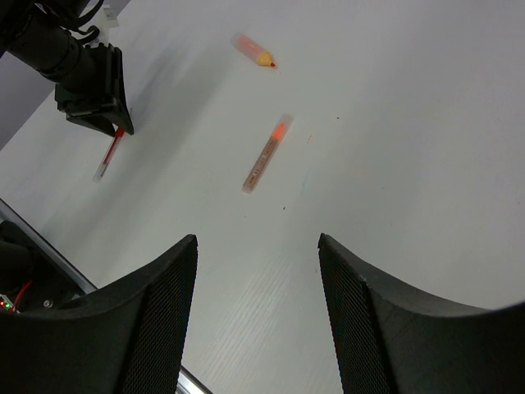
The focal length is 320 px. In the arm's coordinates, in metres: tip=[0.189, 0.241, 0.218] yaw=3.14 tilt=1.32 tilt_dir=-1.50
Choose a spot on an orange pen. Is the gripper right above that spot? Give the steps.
Orange pen: at (283, 125)
Spot straight below the gripper: (316, 301)
Offset right in the image ≈ -0.025 m
Offset up in the image ≈ 0.226 m
Image right, in the arm's axes = (cos(yaw), sin(yaw)) = (cos(3.14), sin(3.14)) = (-1.000, 0.002)
Image up, in the arm's axes = (-sin(yaw), cos(yaw)) = (-0.002, -1.000)
Move = offset right × image right + offset up × image up = -0.025 × (-1.000, 0.002) + 0.226 × (-0.002, -1.000) = (0.025, -0.226) m
Target = tip + move = (0.189, 0.241) + (0.025, -0.226) = (0.214, 0.015) m
Length of the move = √(0.025² + (-0.226)²) = 0.227 m
Lined up (within 0.02 m)? 0.227 ≥ 0.02, so no
